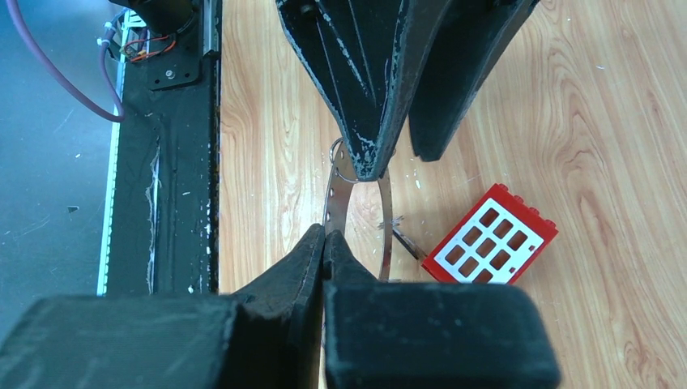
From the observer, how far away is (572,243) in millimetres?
309

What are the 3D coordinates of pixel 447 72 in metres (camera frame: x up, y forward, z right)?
(0.051, 0.147, 0.046)

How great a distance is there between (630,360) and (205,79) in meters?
0.505

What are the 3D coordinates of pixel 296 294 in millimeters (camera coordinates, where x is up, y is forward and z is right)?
(-23, 79, -10)

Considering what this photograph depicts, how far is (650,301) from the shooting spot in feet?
0.942

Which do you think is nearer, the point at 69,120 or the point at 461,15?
the point at 461,15

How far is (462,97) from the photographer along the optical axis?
0.148m

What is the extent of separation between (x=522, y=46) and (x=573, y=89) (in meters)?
0.069

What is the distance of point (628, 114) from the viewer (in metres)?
0.331

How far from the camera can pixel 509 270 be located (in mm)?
280

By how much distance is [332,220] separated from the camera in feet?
0.496

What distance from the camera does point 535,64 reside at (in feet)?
1.182

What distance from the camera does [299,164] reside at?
1.224 ft

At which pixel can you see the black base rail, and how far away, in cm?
(174,178), 39.2 cm

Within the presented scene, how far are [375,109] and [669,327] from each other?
32.6cm

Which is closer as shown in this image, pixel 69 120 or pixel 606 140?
pixel 606 140

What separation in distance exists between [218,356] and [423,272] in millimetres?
308
